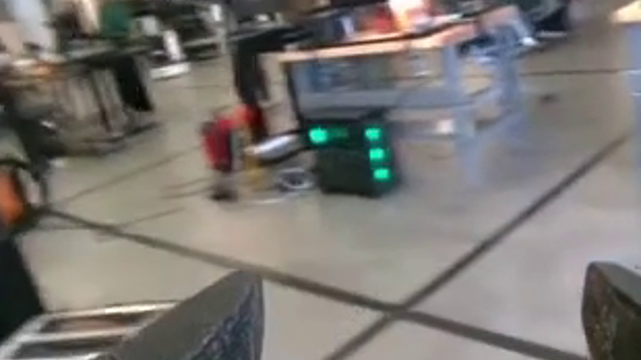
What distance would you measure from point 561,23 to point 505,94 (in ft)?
6.384

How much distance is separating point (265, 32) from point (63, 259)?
2.039 m

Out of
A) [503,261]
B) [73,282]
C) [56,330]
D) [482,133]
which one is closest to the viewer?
[56,330]

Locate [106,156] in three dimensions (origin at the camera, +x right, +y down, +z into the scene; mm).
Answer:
(-1880, -208, 6046)

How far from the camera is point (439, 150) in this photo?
4260 mm

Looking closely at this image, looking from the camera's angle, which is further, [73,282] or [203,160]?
[203,160]

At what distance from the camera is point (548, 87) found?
16.106 feet

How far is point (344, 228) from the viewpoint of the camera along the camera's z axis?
3.575m

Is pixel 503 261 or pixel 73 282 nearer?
pixel 503 261

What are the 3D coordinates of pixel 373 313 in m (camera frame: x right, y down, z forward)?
(0.209, 0.521, 2.621)

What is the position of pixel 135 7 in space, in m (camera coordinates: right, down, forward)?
(-1.485, -1.392, 5.539)

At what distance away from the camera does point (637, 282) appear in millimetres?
92

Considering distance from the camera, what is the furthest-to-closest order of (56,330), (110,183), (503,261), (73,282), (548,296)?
(110,183) → (73,282) → (503,261) → (548,296) → (56,330)

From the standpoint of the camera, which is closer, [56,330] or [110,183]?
[56,330]

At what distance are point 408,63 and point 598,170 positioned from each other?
1233 millimetres

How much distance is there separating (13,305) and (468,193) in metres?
2.248

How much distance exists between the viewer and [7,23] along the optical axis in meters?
5.311

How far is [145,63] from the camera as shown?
5.699m

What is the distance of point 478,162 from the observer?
399.7 centimetres

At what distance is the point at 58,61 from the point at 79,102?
1.230 ft

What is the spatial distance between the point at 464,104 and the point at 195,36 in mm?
2858

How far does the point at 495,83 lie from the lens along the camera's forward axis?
4.137 meters

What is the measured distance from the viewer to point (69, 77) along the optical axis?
5583 millimetres
